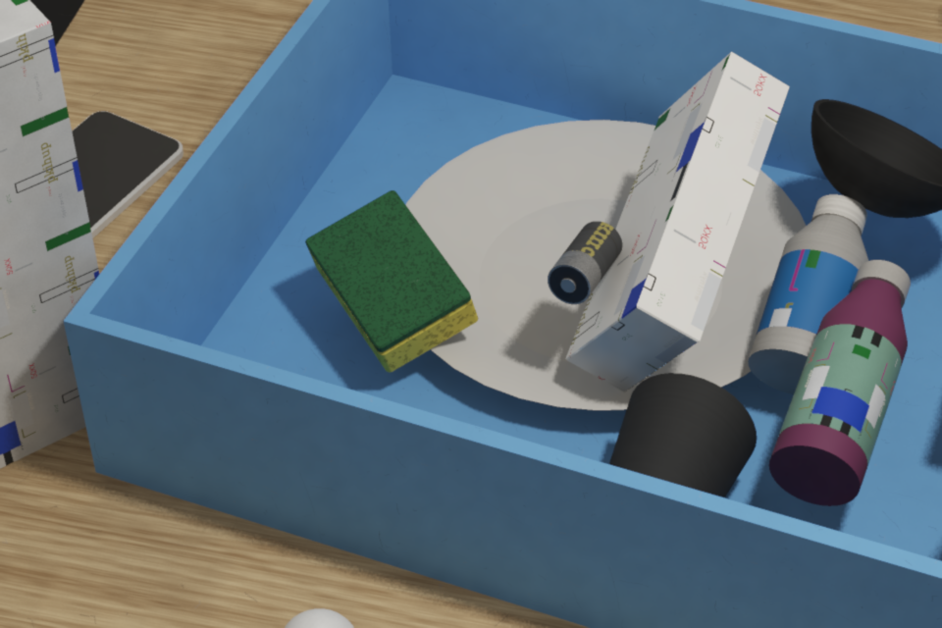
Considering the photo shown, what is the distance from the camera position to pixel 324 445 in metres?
1.119

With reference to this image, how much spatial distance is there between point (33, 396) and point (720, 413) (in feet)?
1.253

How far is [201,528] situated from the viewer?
3.898 feet

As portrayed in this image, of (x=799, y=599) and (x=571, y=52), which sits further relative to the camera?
(x=571, y=52)

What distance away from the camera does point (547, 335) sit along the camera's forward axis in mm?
1281

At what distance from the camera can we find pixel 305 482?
1147mm

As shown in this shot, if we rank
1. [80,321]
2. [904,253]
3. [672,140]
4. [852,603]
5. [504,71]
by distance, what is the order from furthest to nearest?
[504,71]
[904,253]
[672,140]
[80,321]
[852,603]

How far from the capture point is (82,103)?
1.460 meters

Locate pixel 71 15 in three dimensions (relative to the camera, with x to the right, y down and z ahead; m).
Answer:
(-0.553, -0.413, 2.979)

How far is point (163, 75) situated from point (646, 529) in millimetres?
581

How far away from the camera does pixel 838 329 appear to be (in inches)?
45.35

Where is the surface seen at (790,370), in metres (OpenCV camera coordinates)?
(0.179, 0.032, 1.205)

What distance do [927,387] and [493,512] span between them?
30.0 centimetres

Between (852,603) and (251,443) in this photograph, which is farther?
(251,443)

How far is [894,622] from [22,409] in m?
0.495

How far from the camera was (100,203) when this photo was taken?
1373 mm

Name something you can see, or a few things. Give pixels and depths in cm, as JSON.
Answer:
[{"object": "battery", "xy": [585, 262], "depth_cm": 118.9}]

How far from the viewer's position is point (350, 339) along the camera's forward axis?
4.225 feet
